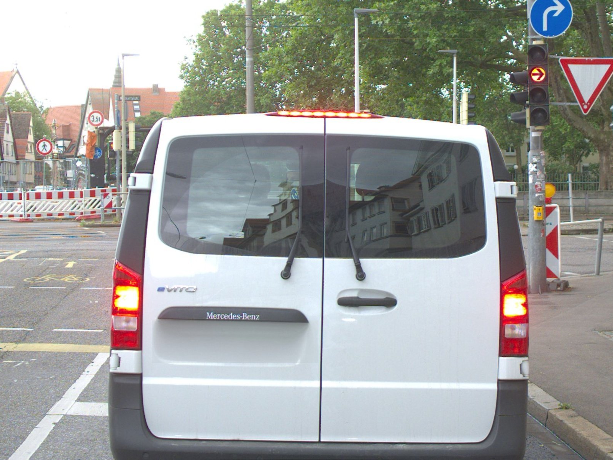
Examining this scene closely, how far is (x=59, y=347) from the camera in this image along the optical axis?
12114 millimetres

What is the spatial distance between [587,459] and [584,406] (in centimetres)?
119

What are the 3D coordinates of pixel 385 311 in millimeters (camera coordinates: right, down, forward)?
(329, 336, 5425)

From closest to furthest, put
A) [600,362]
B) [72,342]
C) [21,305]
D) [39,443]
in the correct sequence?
1. [39,443]
2. [600,362]
3. [72,342]
4. [21,305]

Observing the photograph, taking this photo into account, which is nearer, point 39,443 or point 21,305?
point 39,443

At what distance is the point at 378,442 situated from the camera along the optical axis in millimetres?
5458

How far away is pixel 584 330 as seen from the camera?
13658mm

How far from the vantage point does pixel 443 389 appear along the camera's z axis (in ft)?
18.0

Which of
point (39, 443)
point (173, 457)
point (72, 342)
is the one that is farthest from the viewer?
point (72, 342)

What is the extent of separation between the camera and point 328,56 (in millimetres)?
48159

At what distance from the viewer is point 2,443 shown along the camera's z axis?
310 inches

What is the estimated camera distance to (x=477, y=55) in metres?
49.0

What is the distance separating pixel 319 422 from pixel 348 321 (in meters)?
0.43

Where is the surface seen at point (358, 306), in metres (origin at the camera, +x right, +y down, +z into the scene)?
(0.22, 0.31, 5.42)

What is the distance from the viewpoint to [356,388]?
5.47 meters

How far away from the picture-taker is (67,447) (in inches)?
309

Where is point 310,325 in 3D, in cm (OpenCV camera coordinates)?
(2, 39, 542)

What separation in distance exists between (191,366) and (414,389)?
3.07 feet

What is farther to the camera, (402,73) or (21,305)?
(402,73)

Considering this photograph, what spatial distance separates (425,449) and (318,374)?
0.55 metres

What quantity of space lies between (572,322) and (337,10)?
31.7 meters

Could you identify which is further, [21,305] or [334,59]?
[334,59]

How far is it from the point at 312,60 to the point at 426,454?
42420mm
